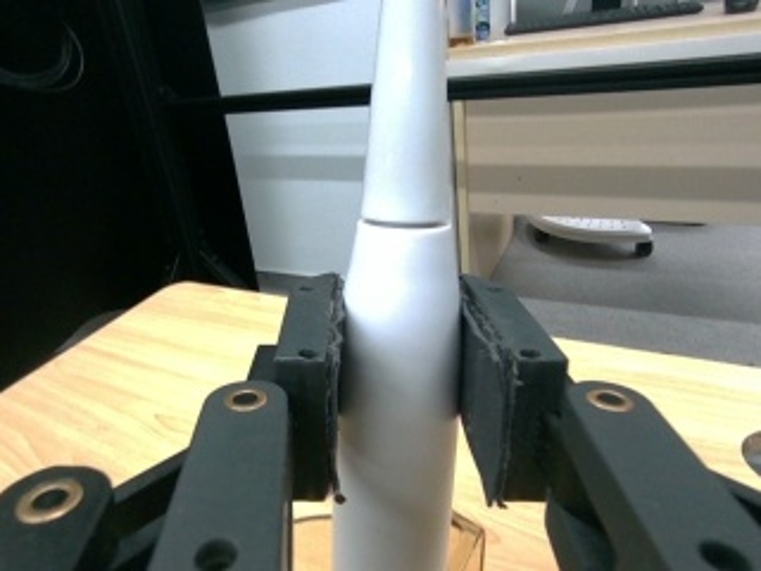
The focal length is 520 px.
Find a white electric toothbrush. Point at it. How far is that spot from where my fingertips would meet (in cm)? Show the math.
Where the fingertips would meet: at (391, 315), depth ≈ 11.2 cm
White electric toothbrush: at (403, 303), depth ≈ 9.0 cm
Forward = object depth - fingertip depth = 9.0 - 11.2 = -2.2 cm
Right of the fingertips ≈ 0.0 cm
Down from the fingertips ≈ -0.3 cm
Total distance = √(forward² + right² + down²) = √((-2.2)² + 0.0² + (-0.3)²) = 2.2 cm
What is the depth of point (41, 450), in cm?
36.8
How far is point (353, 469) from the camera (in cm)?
9.8
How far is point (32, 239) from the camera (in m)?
1.23
